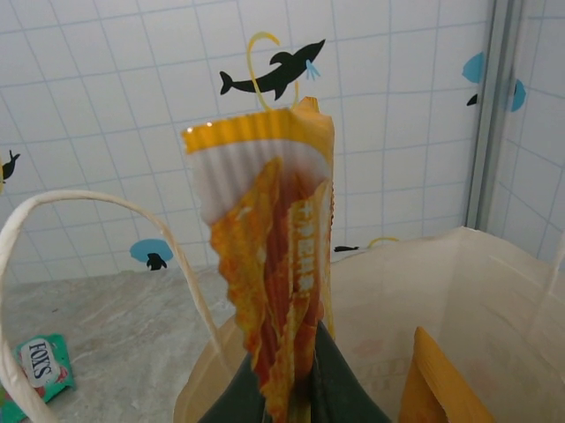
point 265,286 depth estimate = 62 mm
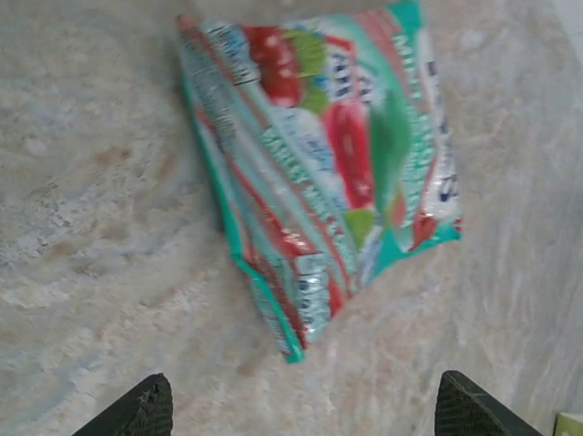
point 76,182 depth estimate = 142 mm
